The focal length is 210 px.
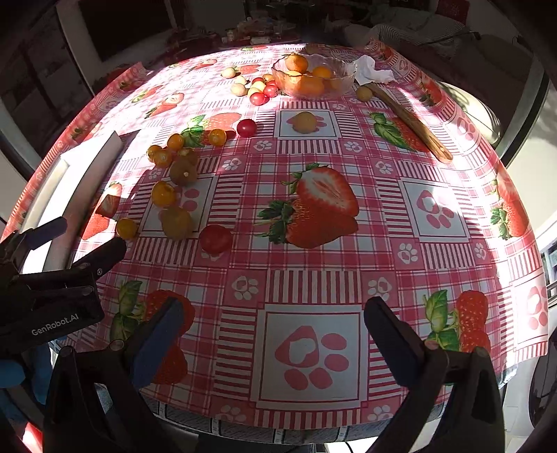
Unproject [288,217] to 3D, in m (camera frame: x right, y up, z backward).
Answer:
(0.013, 0.016, -0.171)

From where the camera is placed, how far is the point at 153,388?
0.112m

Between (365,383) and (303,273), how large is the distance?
9.0 centimetres

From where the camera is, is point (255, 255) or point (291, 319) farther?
point (255, 255)

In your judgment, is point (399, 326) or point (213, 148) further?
point (213, 148)

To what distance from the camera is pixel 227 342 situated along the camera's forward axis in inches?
5.11

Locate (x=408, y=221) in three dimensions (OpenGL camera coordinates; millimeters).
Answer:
(118, 15, -160)

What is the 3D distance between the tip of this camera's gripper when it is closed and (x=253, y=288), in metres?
0.023

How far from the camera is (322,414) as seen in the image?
0.328ft

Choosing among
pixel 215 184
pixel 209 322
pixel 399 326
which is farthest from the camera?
pixel 215 184

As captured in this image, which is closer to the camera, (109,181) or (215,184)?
(215,184)

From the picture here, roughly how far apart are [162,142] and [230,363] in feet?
0.900

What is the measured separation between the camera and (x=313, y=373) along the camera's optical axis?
11.5cm

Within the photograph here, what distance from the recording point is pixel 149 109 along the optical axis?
1.028 feet

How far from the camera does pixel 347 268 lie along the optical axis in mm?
147

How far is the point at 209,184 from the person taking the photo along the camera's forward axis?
196 millimetres

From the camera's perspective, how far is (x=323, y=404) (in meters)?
0.103

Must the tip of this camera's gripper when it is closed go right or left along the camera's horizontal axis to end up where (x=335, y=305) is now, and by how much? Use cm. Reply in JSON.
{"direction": "right", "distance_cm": 4.1}

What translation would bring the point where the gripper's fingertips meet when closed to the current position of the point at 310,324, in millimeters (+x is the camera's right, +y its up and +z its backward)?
(23, -20, -2)

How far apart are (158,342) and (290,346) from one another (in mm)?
84

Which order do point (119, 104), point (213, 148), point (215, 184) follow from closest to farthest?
point (215, 184)
point (213, 148)
point (119, 104)

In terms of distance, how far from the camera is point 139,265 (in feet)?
0.531

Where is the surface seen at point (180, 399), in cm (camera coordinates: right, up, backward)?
(-6.5, -11.4, -10.9)

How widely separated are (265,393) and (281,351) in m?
0.032

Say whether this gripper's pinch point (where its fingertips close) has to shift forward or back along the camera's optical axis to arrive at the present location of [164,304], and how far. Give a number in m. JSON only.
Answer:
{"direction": "back", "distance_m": 0.041}

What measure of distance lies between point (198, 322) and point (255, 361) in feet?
0.158

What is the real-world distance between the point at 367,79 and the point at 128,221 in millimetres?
421
